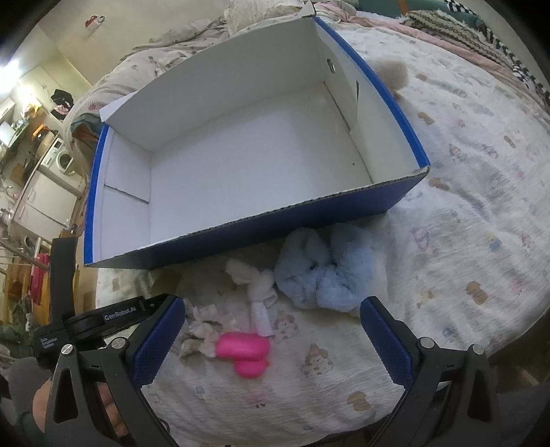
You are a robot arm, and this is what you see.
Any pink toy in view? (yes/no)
yes
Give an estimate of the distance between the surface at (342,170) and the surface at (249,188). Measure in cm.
about 11.4cm
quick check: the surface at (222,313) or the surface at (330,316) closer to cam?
the surface at (330,316)
